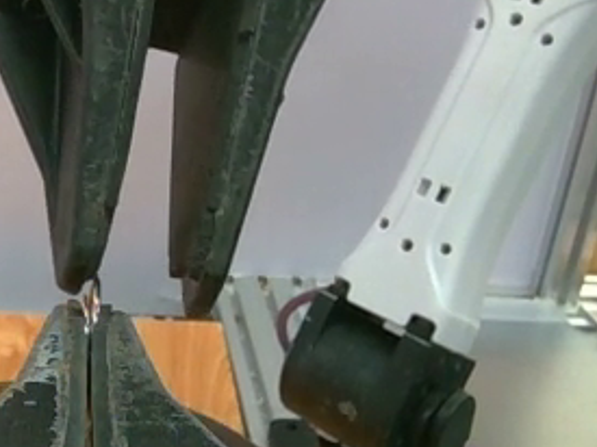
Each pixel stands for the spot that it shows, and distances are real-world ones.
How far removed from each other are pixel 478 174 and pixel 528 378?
1.039 ft

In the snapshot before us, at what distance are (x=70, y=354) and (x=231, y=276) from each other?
0.713 meters

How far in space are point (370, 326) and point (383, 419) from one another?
0.150 ft

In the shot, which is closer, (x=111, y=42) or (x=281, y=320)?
(x=111, y=42)

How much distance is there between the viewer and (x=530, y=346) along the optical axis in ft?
2.613

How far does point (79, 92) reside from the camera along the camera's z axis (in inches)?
6.10

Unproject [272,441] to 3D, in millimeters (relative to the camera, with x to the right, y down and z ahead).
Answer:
(-19, 140, 611)

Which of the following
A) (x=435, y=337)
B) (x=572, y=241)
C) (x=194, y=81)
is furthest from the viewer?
(x=572, y=241)

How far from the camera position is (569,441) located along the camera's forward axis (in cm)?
68.1

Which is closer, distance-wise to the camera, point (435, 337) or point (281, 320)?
point (435, 337)

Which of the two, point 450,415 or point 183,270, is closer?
point 183,270

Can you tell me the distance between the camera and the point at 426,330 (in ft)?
1.534

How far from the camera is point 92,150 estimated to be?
0.146 meters

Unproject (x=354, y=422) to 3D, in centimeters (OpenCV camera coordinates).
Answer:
(2.5, 9.7, 47.4)

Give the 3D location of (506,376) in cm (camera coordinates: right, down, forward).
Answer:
(15.0, 11.4, 74.8)

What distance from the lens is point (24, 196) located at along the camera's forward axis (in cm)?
76.4

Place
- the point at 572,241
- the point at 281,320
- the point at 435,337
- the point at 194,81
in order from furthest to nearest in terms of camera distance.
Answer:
the point at 572,241, the point at 281,320, the point at 435,337, the point at 194,81

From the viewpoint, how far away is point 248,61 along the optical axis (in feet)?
0.509

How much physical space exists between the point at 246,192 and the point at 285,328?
0.601 meters

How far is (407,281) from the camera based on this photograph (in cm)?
47.6

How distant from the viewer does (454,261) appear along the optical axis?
0.472 m

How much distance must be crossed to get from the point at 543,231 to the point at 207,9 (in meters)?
0.705

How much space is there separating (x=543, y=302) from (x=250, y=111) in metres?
0.744
